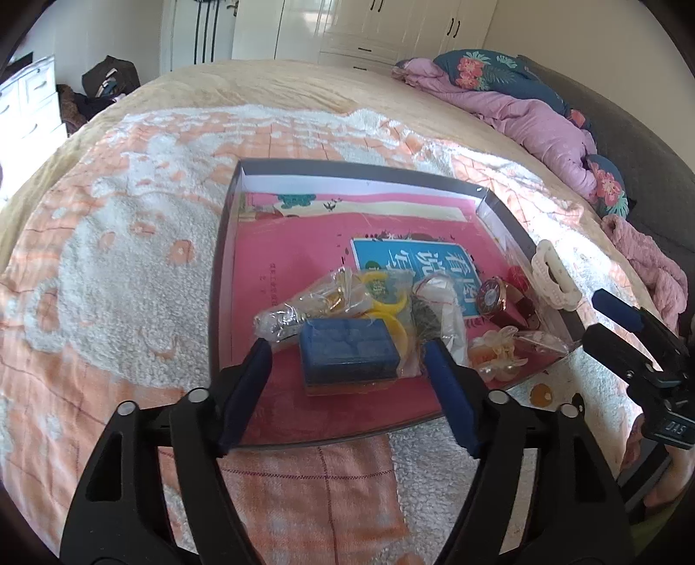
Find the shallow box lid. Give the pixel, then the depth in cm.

x=226, y=244, 16.8 centimeters

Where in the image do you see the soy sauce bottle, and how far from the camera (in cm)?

I don't see any soy sauce bottle in this image.

